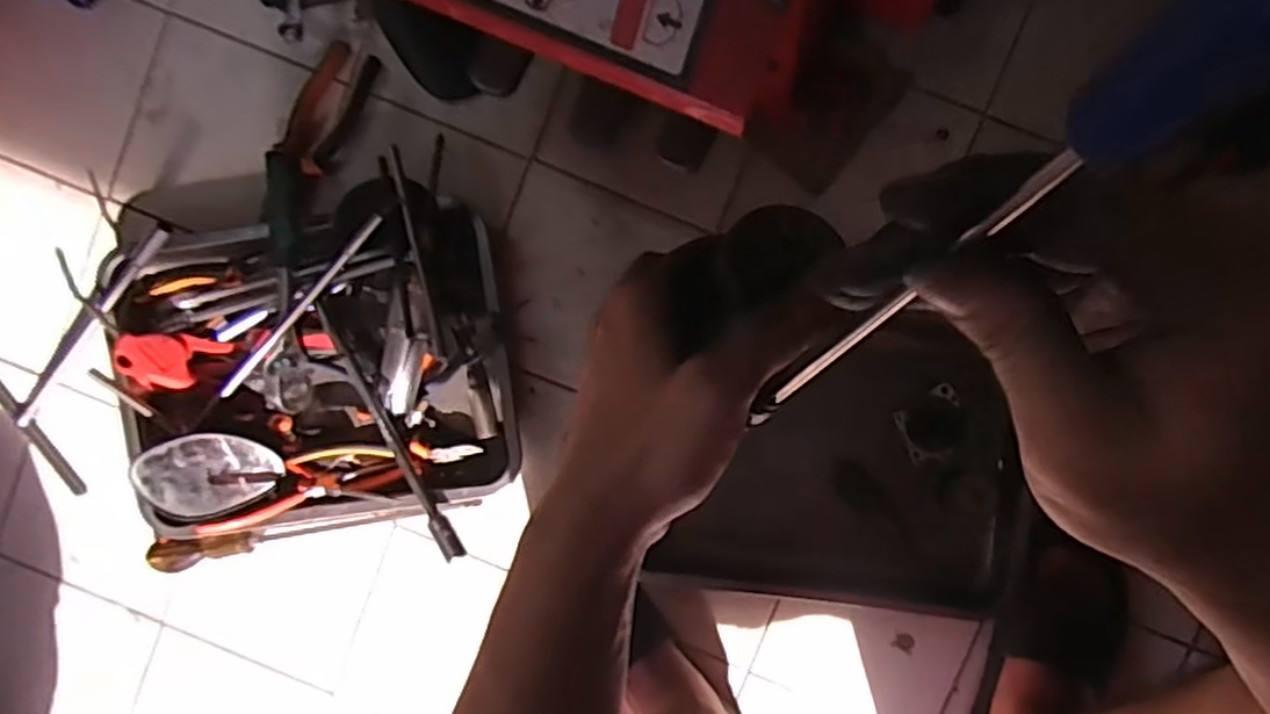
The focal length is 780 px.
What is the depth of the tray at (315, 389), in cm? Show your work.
Edges: (115, 384), (504, 309)
True size parallel to the image plane ≈ 39.5 cm
Size in pixels = sqrt((504 - 115)^2 + (384 - 309)^2) = 396 px
Distance from the camera = focal length * true size / size in pixels = 780 * 39.5 / 396 = 77.8 cm
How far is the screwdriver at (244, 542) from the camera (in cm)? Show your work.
Edges: (147, 549), (458, 536)
True size parallel to the image plane ≈ 32.1 cm
Size in pixels = sqrt((458 - 147)^2 + (549 - 536)^2) = 311 px
Distance from the camera = focal length * true size / size in pixels = 780 * 32.1 / 311 = 80.5 cm
